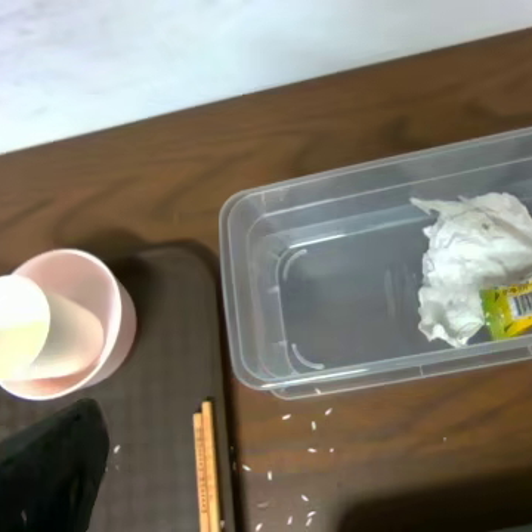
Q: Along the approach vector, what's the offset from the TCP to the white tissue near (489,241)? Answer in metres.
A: 0.267 m.
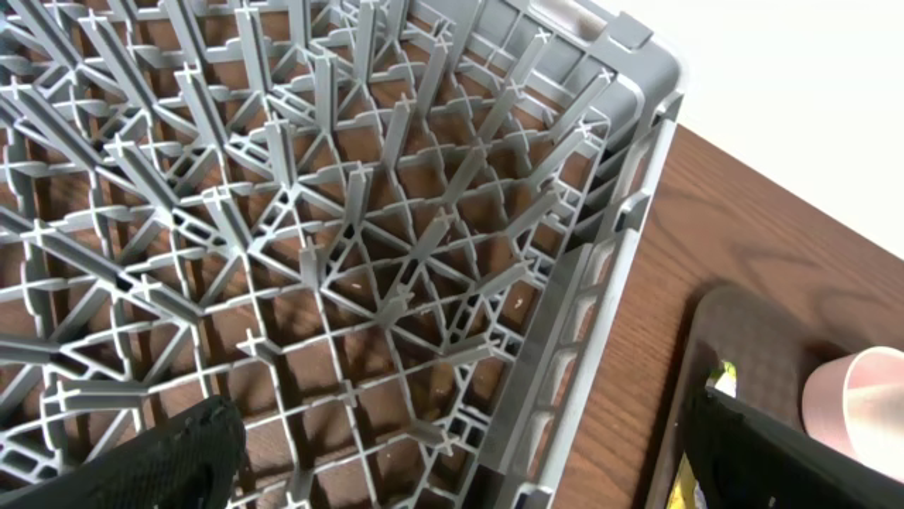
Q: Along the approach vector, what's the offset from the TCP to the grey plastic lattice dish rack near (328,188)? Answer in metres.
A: 0.248 m.
